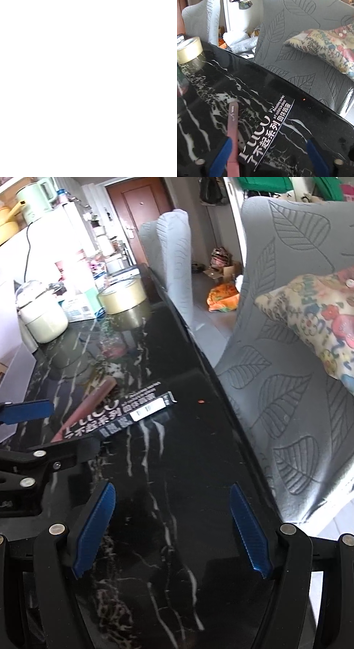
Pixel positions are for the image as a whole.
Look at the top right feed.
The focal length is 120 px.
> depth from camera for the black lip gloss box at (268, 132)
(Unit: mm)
The depth is 136 mm.
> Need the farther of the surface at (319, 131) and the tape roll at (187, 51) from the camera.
Farther: the tape roll at (187, 51)
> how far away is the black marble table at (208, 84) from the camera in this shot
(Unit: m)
Approximately 0.225 m.
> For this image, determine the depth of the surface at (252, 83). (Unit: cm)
That's 22.4 cm.
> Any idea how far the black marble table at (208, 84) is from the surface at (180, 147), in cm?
~13.9 cm
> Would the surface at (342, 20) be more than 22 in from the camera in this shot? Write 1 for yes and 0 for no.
0
